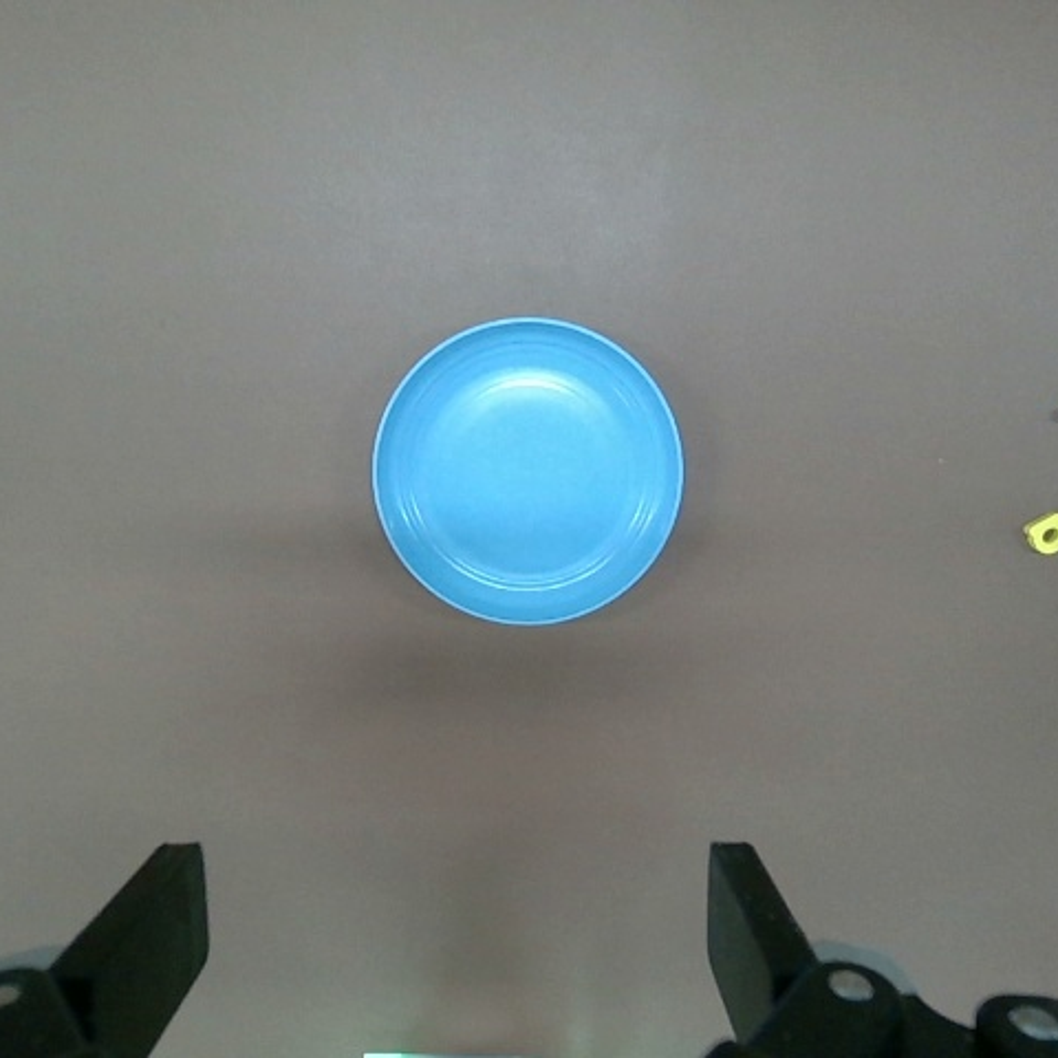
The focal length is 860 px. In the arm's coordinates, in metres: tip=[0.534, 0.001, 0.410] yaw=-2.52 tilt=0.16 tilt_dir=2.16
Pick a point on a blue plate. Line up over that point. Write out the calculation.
Blue plate: at (530, 452)
Spot straight below the gripper: (500, 478)
Error right in the image ~ 0.020 m
Error up in the image ~ 0.016 m
Image right, in the arm's axes = (cos(yaw), sin(yaw)) = (cos(-2.52), sin(-2.52)) = (-0.813, -0.582)
Image up, in the arm's axes = (-sin(yaw), cos(yaw)) = (0.582, -0.813)
Move = error right * image right + error up * image up = 0.020 * (-0.813, -0.582) + 0.016 * (0.582, -0.813) = (-0.007, -0.025) m
New position = tip + move = (0.534, 0.001) + (-0.007, -0.025) = (0.527, -0.024) m
Length of the move = sqrt((-0.007)**2 + (-0.025)**2) = 0.026 m
Lined up already (within 0.02 m)? 0.026 >= 0.02, so no
